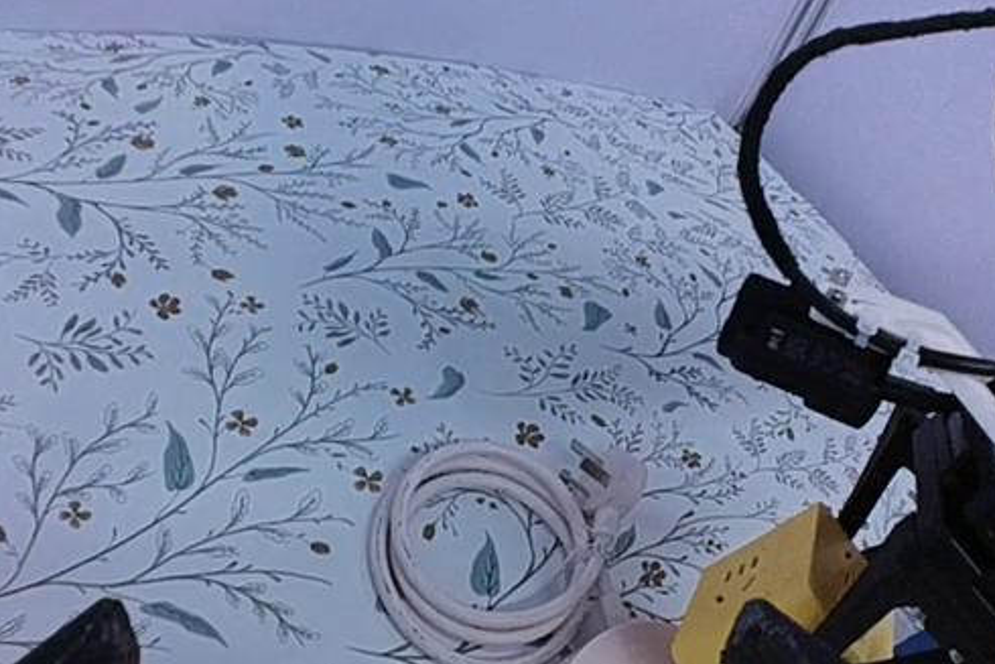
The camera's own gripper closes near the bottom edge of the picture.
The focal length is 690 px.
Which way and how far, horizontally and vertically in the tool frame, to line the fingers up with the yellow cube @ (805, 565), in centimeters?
Right: 12 centimeters, down: 7 centimeters
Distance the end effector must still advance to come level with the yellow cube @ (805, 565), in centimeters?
8 centimeters
